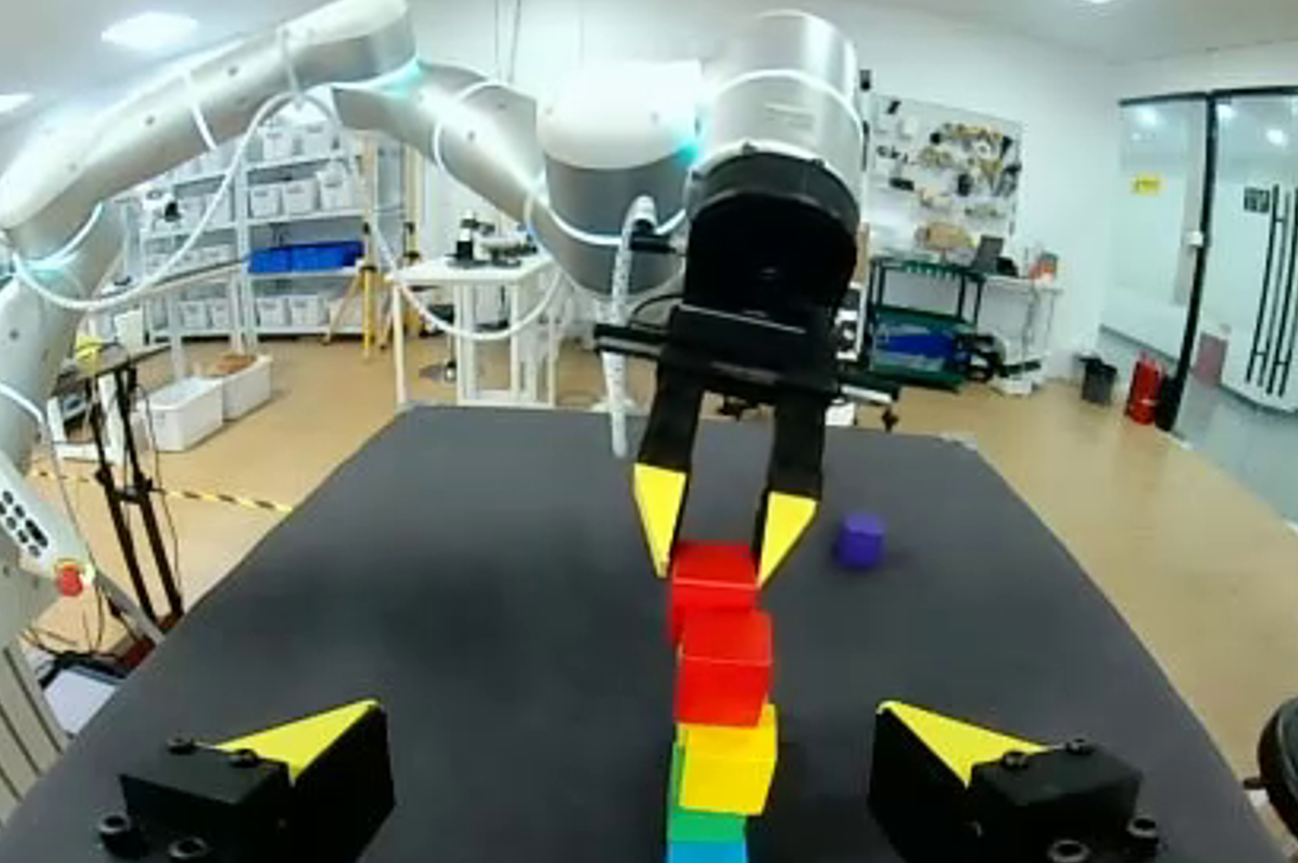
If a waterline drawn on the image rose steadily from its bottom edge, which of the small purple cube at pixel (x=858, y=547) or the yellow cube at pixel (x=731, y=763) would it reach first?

The yellow cube

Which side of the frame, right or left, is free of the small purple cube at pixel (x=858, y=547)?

Left

